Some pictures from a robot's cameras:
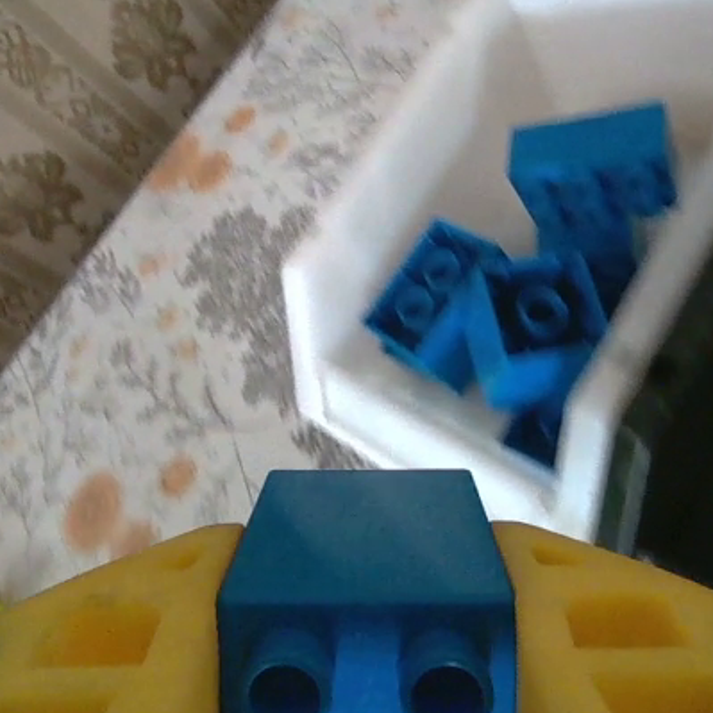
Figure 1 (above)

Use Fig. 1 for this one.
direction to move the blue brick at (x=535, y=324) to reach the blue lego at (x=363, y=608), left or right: left
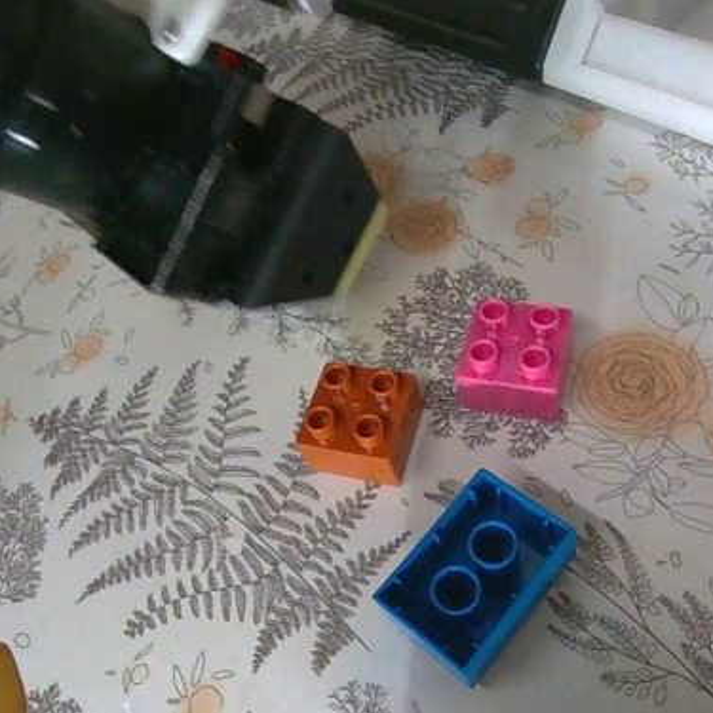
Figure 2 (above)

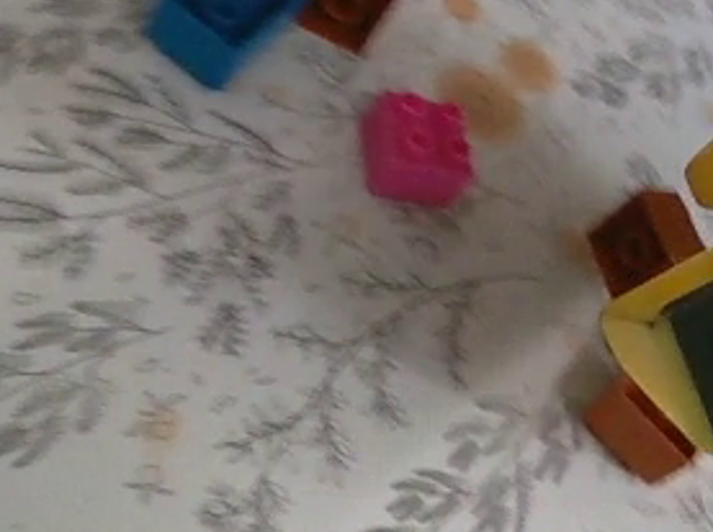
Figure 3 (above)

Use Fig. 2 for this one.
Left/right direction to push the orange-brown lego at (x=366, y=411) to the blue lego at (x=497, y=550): right.
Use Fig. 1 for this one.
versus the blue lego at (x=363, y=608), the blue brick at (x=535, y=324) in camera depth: farther
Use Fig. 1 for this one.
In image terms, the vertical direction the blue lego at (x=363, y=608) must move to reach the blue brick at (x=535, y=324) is up.
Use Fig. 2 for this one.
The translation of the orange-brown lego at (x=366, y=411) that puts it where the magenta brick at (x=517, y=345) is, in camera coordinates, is 48 mm right, 21 mm up and 0 mm forward.
